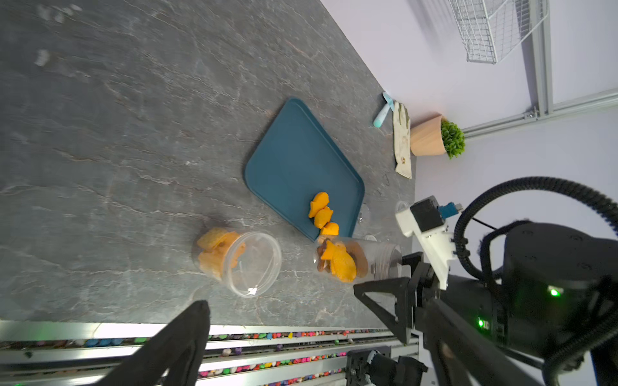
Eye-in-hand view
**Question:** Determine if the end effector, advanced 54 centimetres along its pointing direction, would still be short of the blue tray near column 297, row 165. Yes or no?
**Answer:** No.

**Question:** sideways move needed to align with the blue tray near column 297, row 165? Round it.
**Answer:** 3 centimetres to the left.

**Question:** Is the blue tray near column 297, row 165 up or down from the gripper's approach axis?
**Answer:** Down.

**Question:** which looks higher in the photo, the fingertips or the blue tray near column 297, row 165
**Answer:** The blue tray near column 297, row 165.

